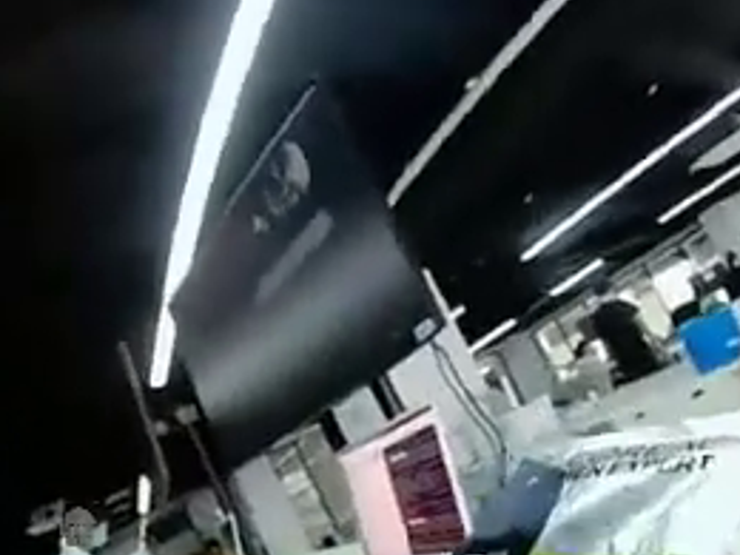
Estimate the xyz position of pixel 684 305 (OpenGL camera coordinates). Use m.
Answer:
(2.659, -0.131, -4.663)

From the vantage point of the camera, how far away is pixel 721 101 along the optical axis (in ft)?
14.126

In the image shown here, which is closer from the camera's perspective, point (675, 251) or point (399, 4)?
point (399, 4)

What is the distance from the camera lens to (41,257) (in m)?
2.820

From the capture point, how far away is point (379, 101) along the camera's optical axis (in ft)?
10.216

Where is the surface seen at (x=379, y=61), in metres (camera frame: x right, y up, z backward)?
(0.027, 1.074, -2.835)

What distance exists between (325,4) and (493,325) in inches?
133.89

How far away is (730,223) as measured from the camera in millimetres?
4813

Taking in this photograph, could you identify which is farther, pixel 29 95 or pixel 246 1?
pixel 29 95

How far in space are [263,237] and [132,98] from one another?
6.149 ft

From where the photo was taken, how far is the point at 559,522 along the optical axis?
0.166m

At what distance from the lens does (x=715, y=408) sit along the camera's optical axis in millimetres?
2375

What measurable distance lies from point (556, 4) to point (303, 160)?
8.223ft

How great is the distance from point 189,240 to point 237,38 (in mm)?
1335

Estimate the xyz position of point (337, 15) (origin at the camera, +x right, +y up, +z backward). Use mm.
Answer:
(-163, 1161, -2467)

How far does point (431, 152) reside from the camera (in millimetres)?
3665

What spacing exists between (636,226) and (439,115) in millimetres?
2573

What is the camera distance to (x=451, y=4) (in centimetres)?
263.7

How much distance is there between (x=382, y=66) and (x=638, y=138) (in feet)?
8.718

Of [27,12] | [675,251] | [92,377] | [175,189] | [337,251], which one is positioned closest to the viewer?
[337,251]

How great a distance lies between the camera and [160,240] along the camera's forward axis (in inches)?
127.64

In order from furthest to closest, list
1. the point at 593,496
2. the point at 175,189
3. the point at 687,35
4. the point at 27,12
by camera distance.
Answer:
the point at 687,35, the point at 175,189, the point at 27,12, the point at 593,496

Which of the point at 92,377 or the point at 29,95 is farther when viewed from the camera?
the point at 92,377
